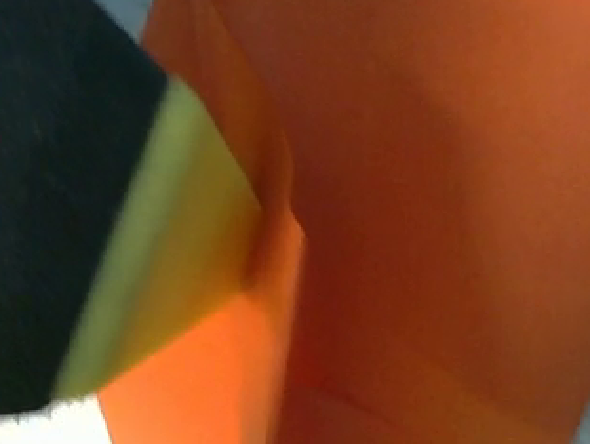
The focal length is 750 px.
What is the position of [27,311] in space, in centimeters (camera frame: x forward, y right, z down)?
(6.8, -2.5, 0.9)

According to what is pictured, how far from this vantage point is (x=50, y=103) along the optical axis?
6.4cm

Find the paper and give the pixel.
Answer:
[472,94]

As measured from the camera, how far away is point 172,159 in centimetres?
7.3

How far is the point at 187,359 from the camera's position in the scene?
133 millimetres

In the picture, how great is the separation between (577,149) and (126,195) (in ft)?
0.243

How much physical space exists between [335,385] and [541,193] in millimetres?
44

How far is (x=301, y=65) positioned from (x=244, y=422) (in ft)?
0.205

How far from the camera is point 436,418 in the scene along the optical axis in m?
0.119

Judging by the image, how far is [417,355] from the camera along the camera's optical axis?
12.1cm

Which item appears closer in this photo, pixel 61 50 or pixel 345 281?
pixel 61 50

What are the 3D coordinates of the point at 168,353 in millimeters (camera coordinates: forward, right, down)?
(135, -23, 24)

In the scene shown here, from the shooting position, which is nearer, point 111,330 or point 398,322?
point 111,330

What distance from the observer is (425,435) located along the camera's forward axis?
0.119 meters

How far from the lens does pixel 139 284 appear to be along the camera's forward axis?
0.074 meters

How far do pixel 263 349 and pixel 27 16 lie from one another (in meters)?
0.075

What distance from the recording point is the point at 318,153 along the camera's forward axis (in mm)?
130
